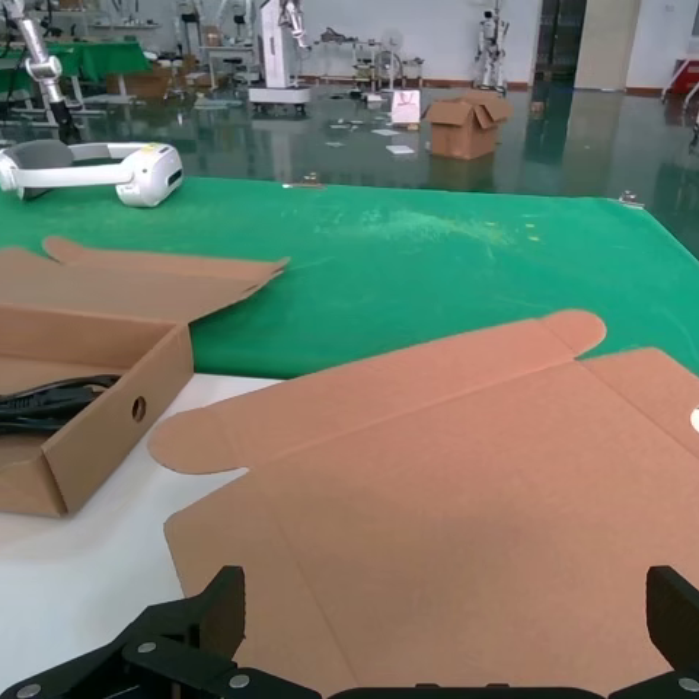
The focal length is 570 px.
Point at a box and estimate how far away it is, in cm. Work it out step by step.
Pixel: (465, 123)
Opposite edges: (432, 131), (507, 119)
Apparent size = √((507 - 432)² + (131 - 119)²) = 76 px
True size ≈ 47.4 cm
Distance from the camera = focal length · true size / apparent size = 570 · 47.4 / 76 = 355.5 cm
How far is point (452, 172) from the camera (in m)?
3.397
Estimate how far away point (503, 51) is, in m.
5.577
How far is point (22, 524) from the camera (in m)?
0.343
